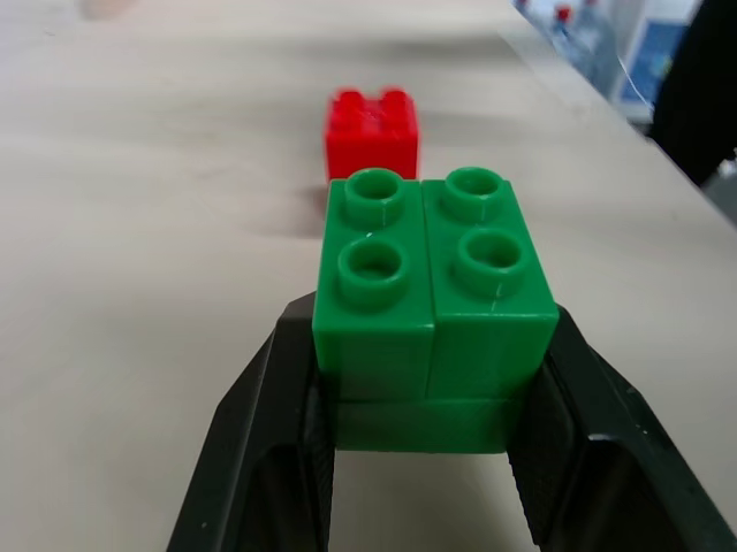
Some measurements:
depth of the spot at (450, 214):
3 inches
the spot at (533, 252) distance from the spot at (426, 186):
1 inch
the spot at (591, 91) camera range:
11 inches
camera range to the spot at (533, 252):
3 inches
